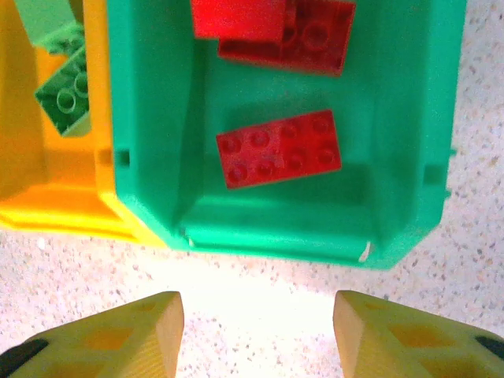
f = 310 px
To get the green lego @ 61,96 out of the picture by the longest sideways route, do I slide it left or right?
right

If the camera wanted to lean toward the green lego @ 61,96, which way would it lean, left or right?
left

Counting pixel columns from the left edge, does the yellow bin @ 57,179 come after the middle column?
no

